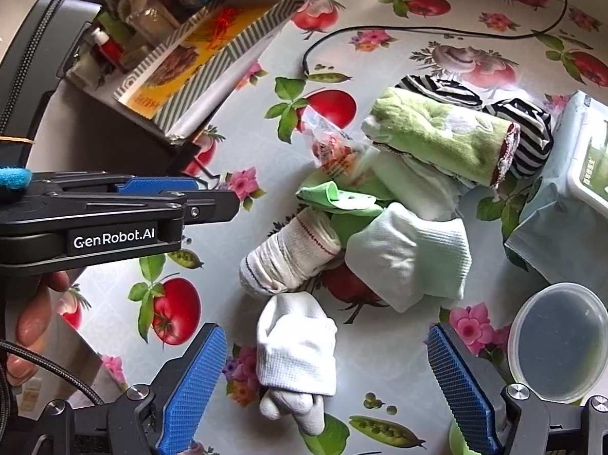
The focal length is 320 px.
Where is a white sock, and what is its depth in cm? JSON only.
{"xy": [294, 253], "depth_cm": 22.0}
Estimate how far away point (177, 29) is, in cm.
48.6
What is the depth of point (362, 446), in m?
0.198
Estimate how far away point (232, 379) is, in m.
0.245
